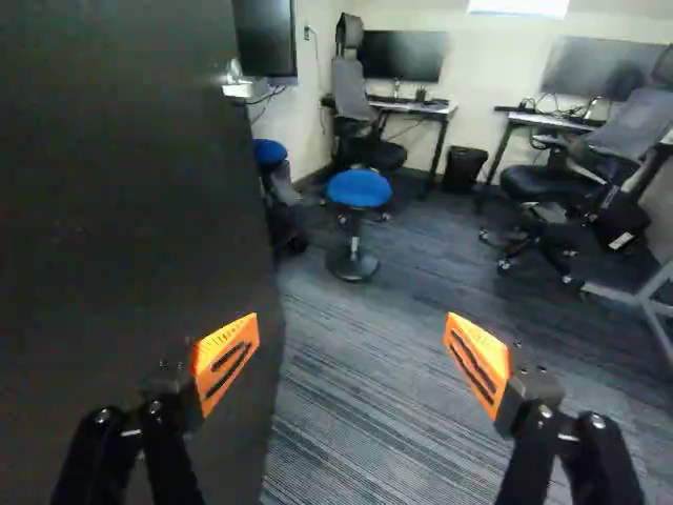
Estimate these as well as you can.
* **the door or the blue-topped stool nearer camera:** the door
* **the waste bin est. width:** 33 centimetres
